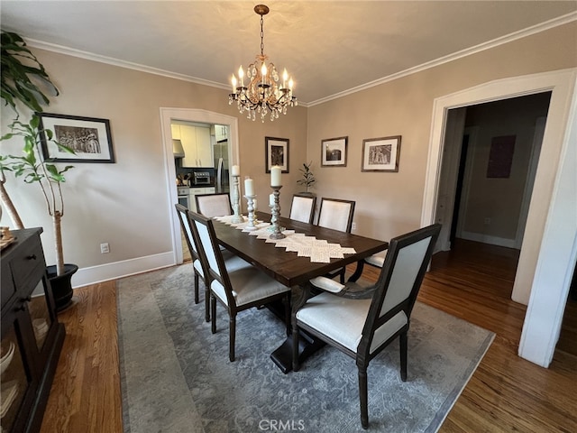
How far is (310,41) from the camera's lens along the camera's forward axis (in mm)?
2189

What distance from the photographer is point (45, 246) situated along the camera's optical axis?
2463 mm

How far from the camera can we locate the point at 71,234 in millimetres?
2555

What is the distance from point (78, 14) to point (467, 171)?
5.68 metres

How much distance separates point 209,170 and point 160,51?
3.41 meters

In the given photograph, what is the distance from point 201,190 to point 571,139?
17.4ft

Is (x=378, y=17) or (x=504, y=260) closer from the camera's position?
(x=378, y=17)

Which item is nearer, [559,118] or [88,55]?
[559,118]

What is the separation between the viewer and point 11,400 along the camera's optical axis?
1.05 metres

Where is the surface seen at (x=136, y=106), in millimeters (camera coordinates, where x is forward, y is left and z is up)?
(2730, 1778, 1282)

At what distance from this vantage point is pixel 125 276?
114 inches

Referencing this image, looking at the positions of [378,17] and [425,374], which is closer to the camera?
[425,374]

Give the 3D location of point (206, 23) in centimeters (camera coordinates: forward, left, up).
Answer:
(189, 67, 157)

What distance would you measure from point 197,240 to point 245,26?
1.80 m

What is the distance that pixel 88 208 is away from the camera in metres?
2.61

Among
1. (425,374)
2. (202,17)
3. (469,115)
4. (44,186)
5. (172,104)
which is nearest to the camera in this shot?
(425,374)

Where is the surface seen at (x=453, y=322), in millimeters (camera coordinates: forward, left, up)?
(2021, -1426, -918)

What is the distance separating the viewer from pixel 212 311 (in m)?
1.86

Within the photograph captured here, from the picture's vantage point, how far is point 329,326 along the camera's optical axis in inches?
50.7

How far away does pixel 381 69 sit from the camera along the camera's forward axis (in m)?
2.77

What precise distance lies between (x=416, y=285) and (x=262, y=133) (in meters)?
3.21

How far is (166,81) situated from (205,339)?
294 centimetres

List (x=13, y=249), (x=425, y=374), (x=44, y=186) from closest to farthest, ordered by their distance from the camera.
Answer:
(x=13, y=249) → (x=425, y=374) → (x=44, y=186)
